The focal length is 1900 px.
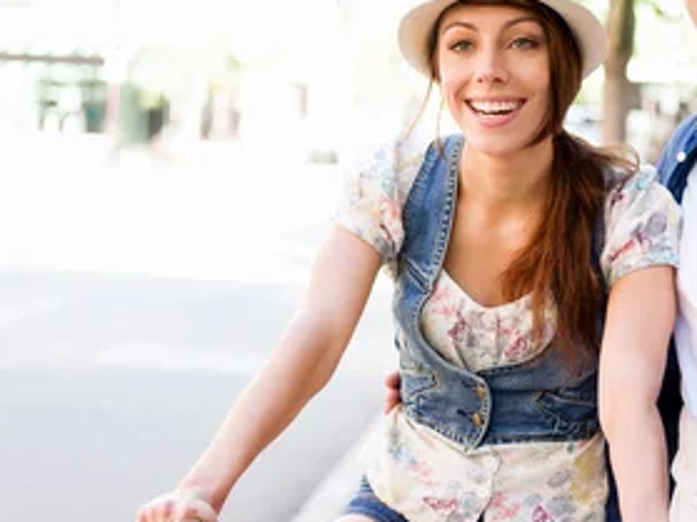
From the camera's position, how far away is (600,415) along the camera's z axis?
2634 millimetres

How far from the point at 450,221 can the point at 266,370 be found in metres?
0.37

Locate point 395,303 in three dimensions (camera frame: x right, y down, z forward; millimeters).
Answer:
(73, 65, 2911)

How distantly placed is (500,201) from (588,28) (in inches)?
11.2

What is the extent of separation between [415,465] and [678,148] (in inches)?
24.6

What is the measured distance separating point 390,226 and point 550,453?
0.42 metres

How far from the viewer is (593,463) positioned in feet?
9.09

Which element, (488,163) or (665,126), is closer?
(488,163)

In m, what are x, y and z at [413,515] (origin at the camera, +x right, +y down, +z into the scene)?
(0.10, 0.38, 2.80)

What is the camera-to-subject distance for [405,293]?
2882 mm

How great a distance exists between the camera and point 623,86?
37.5ft

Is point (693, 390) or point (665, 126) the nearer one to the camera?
point (693, 390)

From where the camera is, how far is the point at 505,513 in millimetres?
2741

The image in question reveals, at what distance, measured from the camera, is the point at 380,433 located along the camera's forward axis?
2.96 meters

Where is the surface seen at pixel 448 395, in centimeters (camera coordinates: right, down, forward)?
(15, 20, 282)

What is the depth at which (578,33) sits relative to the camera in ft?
9.24

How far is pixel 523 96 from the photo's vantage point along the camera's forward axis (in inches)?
108

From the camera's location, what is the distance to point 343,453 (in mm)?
11033

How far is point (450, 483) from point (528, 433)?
14 cm

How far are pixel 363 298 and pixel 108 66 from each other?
56.0m

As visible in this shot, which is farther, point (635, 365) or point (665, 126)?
point (665, 126)
